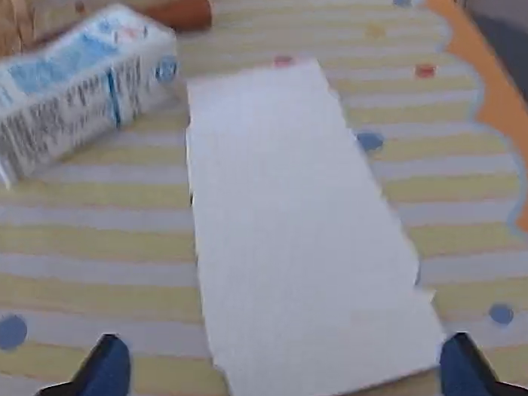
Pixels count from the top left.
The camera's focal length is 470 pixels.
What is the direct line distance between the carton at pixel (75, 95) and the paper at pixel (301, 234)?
About 4.8 inches.
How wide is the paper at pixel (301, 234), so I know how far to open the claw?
About 3.1 inches.
